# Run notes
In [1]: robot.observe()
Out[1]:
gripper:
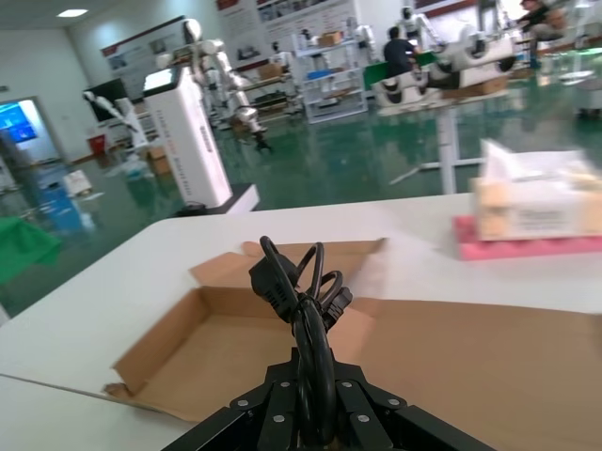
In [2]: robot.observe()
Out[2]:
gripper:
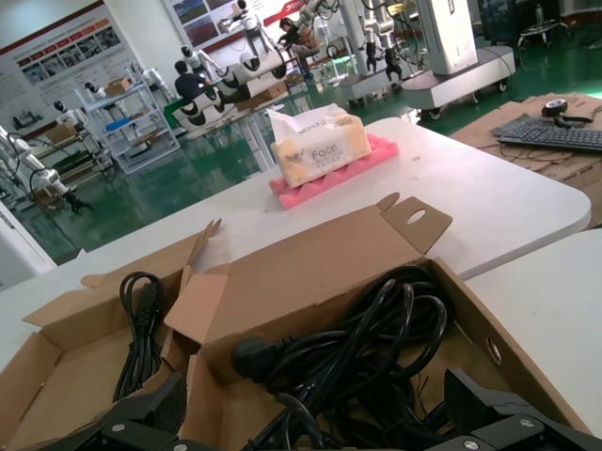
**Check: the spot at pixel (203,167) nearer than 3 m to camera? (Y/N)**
N

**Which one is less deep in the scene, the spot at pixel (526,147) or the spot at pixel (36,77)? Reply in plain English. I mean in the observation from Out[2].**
The spot at pixel (526,147) is nearer.

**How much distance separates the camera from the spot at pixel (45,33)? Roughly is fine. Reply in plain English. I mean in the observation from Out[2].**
5.6 m or so.

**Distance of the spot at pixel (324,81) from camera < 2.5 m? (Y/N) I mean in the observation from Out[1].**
N

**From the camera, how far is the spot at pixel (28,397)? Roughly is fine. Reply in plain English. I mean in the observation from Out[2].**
It's about 0.5 m away.

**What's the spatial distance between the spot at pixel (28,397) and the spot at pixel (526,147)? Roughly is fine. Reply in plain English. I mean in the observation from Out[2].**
roughly 1.4 m

